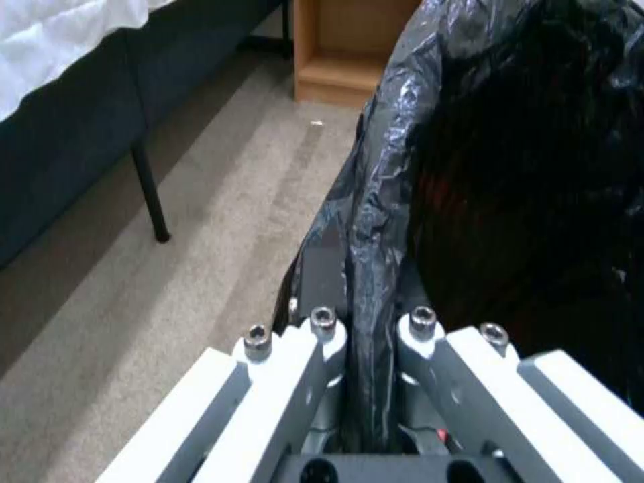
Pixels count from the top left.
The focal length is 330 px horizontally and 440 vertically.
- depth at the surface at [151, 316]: 22.8 inches
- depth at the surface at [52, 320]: 22.2 inches
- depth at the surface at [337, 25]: 49.4 inches
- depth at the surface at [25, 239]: 15.3 inches
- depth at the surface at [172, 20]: 23.2 inches
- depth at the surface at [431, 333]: 3.6 inches
